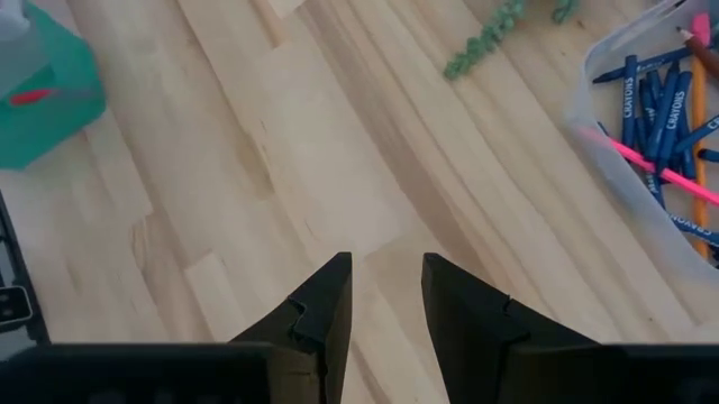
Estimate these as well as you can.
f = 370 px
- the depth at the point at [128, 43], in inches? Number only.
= 17.6
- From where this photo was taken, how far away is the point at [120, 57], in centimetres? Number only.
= 44.7
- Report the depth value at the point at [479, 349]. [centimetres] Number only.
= 7.0
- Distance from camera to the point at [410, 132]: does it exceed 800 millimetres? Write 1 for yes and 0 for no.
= 0
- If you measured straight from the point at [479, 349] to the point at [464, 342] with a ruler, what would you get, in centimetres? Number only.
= 0.7
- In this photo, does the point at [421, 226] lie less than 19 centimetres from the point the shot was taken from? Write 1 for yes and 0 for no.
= 0
